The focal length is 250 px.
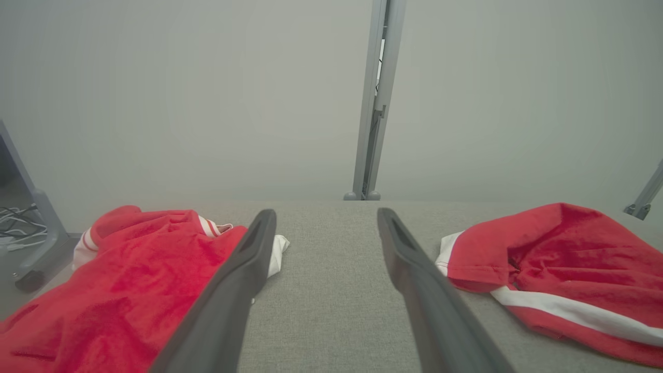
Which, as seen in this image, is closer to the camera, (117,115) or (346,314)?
(346,314)

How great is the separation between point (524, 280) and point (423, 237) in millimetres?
138

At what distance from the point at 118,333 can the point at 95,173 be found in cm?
75.6

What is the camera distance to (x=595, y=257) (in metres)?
0.276

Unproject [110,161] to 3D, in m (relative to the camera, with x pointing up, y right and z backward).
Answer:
(0.101, -0.639, -0.700)

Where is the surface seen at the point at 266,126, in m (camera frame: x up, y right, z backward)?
(0.191, -0.179, -0.680)

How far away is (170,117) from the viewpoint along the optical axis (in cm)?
65.4

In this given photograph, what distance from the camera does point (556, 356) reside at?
237 millimetres

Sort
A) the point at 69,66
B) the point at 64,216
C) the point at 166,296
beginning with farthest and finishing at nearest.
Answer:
the point at 64,216 → the point at 69,66 → the point at 166,296

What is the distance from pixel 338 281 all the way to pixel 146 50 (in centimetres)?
68.9

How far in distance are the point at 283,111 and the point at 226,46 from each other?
19.4 centimetres

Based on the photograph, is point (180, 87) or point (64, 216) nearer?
point (180, 87)

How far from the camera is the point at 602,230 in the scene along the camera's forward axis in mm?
281

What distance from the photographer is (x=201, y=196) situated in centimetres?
75.4

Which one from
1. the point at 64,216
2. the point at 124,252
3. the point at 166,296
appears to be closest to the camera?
the point at 166,296

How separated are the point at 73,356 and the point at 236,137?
58.8cm

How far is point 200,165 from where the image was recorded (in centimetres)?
72.2

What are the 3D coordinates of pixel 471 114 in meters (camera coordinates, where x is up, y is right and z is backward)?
(0.233, 0.389, -0.704)

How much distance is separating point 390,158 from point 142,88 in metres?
0.684

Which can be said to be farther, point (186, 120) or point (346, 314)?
point (186, 120)

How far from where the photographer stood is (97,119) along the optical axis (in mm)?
641

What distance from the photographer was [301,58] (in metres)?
0.608

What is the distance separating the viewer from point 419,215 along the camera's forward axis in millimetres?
461
